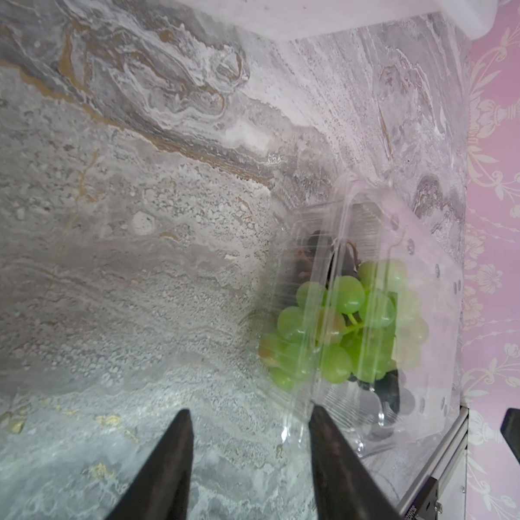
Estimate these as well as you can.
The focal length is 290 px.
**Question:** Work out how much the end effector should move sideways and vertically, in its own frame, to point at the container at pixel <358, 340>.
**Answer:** 5.7 centimeters right, then 2.1 centimeters down

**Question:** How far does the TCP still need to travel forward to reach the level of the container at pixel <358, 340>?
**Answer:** approximately 5.9 centimeters

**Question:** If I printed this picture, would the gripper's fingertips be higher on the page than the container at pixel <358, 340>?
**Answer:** no

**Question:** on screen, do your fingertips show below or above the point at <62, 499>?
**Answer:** above

